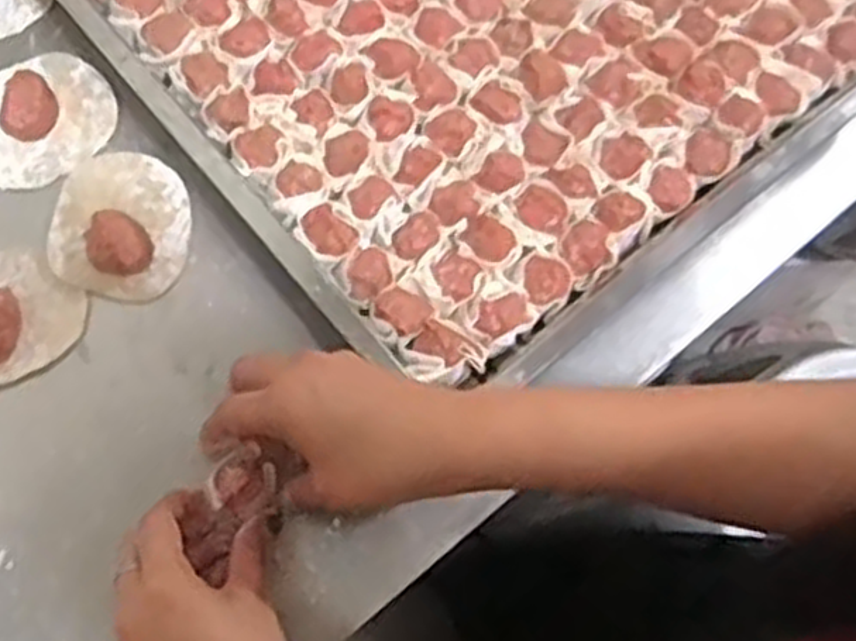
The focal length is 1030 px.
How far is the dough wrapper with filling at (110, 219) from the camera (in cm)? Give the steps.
Opposite edges: (121, 151), (121, 303)
Real size: about 8.2 cm
Size in pixels = 303 - 151 = 152 px
Distance = focal length * real size / size in pixels = 1030 * 8.2 / 152 = 55.6 cm
